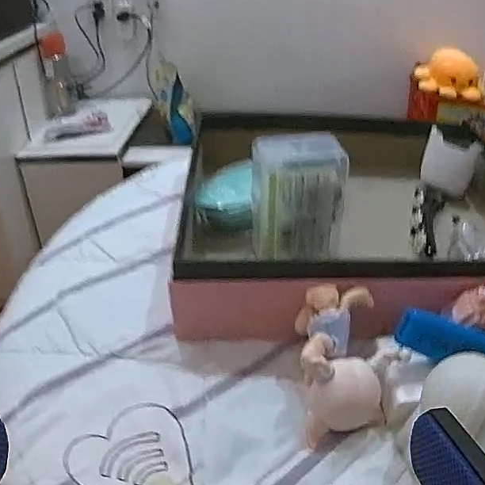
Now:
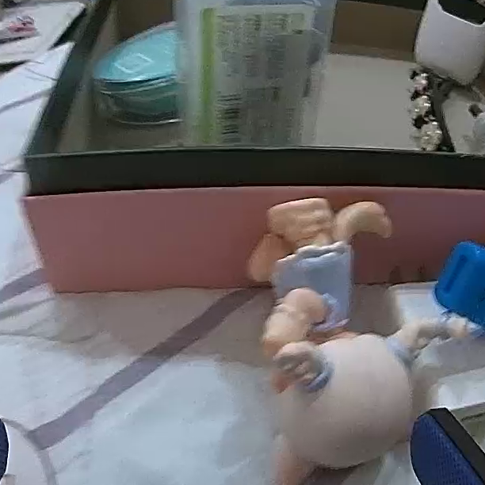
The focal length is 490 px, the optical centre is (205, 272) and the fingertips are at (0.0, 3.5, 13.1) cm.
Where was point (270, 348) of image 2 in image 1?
[303, 361]
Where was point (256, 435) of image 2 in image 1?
[296, 415]
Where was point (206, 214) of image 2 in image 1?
[271, 295]
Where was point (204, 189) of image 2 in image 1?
[269, 281]
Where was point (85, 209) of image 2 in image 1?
[200, 291]
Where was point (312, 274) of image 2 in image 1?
[327, 326]
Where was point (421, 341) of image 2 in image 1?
[385, 362]
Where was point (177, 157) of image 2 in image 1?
[257, 264]
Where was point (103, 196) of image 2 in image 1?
[210, 283]
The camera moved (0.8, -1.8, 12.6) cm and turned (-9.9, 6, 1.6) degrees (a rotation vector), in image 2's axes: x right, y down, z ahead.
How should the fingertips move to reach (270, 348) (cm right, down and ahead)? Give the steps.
In image 1: (303, 361)
Lens distortion: small
With the camera's turn undone = (303, 361) rotated by (9.9, -6, -1.6) degrees = (251, 273)
Disparity in y = 273 - 348 = -75 px
Pixels from centre = 273 - 272 = 1 px
Depth = (focal length * move down - pixels from centre * move ahead) / disparity = (490 * (-1.8) - 1 * 12.6) / (-75) = (-882 - 12.6) / (-75) = -894.6 / (-75) = 11.9 cm
Right of the camera = (x - centre x) * depth / focal length = (270 - 205) * 11.9 / 490 = 1.6 cm
Down from the camera = (y - centre y) * depth / focal length = (348 - 272) * 11.9 / 490 = 1.8 cm
Offset = (right, down, depth) - fingertips = (1.6, 1.8, 11.9) - (0.0, 3.5, 13.1) = (1.6, -1.7, -1.2) cm
Is that point where the fingertips would close? no
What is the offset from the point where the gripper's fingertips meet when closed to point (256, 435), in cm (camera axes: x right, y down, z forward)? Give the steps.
In image 1: (296, 415)
Lens distortion: small
With the camera's turn undone = (296, 415) rotated by (9.9, -6, -1.6) degrees = (244, 324)
Disparity in y = 324 - 435 = -111 px
Pixels from centre = 324 - 272 = 52 px
Depth = (focal length * move down - pixels from centre * move ahead) / disparity = (490 * (-1.8) - 52 * 12.6) / (-111) = (-882 - 655.2) / (-111) = -1537.2 / (-111) = 13.8 cm
Right of the camera ~ 1.5 cm
Down from the camera ~ 4.8 cm
Offset = (right, down, depth) - fingertips = (1.5, 4.8, 13.8) - (0.0, 3.5, 13.1) = (1.5, 1.3, 0.7) cm
Is that point where the fingertips would close? maybe
